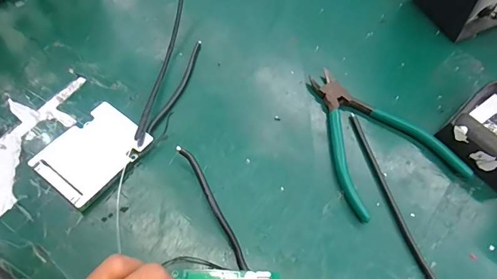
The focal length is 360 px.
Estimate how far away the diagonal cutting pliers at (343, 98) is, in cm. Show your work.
Opposite edges: (308, 77), (369, 218)
Physical size across the view ≈ 14.4 cm
Apparent size = √((369 − 308)² + (218 − 77)²) = 154 px
Depth = focal length × physical size ÷ apparent size = 360 × 14.4 ÷ 154 = 33.7 cm
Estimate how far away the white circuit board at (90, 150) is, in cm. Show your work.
Opposite edges: (53, 188), (126, 116)
Physical size across the view ≈ 8.7 cm
Apparent size = √((126 − 53)² + (188 − 116)²) = 103 px
Depth = focal length × physical size ÷ apparent size = 360 × 8.7 ÷ 103 = 30.4 cm
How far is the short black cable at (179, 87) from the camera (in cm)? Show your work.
Opposite edges: (201, 45), (149, 133)
Physical size across the view ≈ 9.8 cm
Apparent size = √((201 − 149)² + (133 − 45)²) = 102 px
Depth = focal length × physical size ÷ apparent size = 360 × 9.8 ÷ 102 = 34.6 cm
